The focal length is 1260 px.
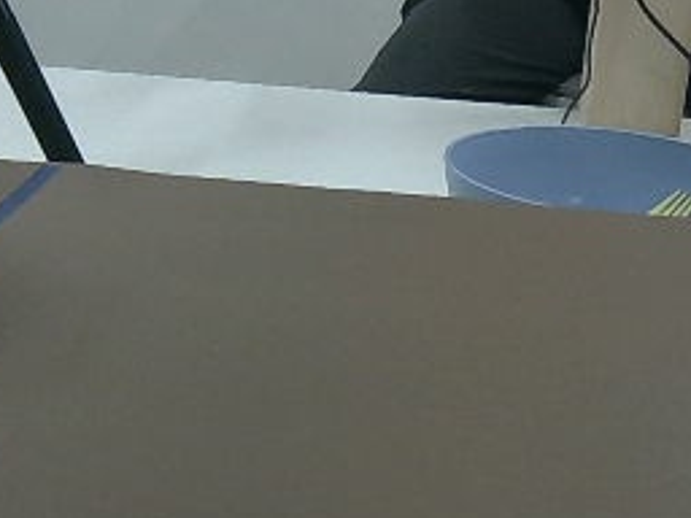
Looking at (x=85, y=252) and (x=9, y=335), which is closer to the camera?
(x=9, y=335)

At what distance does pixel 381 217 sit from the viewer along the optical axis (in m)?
0.620

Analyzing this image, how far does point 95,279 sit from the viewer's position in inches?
20.61

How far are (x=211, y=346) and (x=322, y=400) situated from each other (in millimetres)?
58

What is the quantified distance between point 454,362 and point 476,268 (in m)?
0.103

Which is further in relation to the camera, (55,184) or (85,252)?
(55,184)

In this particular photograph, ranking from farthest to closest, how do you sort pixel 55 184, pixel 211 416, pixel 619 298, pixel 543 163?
1. pixel 543 163
2. pixel 55 184
3. pixel 619 298
4. pixel 211 416

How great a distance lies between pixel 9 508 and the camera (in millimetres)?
356

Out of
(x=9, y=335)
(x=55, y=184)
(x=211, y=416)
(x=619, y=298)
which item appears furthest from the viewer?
(x=55, y=184)

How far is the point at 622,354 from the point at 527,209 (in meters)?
0.174

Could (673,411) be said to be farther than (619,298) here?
No

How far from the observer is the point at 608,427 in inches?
16.64

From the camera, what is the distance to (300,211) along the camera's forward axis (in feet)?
2.024

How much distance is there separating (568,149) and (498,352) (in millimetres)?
377

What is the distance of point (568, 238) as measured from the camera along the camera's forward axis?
605 mm

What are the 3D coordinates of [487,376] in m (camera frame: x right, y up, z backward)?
(0.052, -0.043, -0.454)

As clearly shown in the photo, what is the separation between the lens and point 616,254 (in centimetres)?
58.4

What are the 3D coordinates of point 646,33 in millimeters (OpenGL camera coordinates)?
(284, 213, -1183)

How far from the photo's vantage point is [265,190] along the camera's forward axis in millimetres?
646

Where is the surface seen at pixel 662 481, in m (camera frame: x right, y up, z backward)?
(0.100, -0.070, -0.389)

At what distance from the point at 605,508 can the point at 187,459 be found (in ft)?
0.421

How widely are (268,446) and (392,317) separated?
11.8 centimetres

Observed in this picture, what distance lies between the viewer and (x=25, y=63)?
86.3cm
